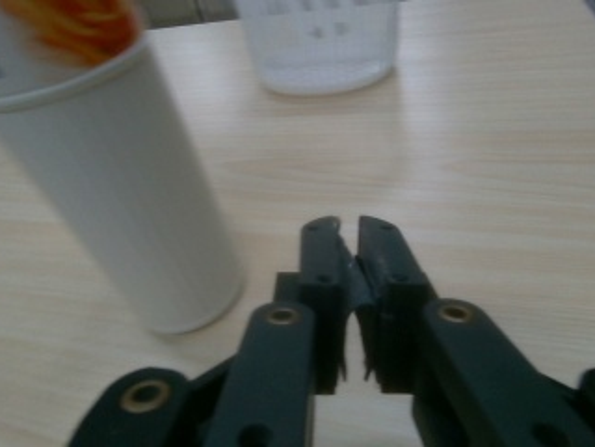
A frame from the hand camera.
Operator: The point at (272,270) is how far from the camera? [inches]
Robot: The z-distance from the camera to the point at (272,270) is 8.2in.
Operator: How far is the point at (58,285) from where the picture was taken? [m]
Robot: Along the camera's viewing axis, the point at (58,285) is 0.228m out.
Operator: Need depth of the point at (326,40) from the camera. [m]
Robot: Relative to the camera, the point at (326,40) sits at a depth of 0.296m.
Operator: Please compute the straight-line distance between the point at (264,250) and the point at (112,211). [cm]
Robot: Going straight from the point at (264,250) to the point at (112,211) covers 9.4cm.
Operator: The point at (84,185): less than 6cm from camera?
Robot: no
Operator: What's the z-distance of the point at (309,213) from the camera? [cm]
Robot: Seen from the camera, the point at (309,213) lies at a depth of 23.5cm.
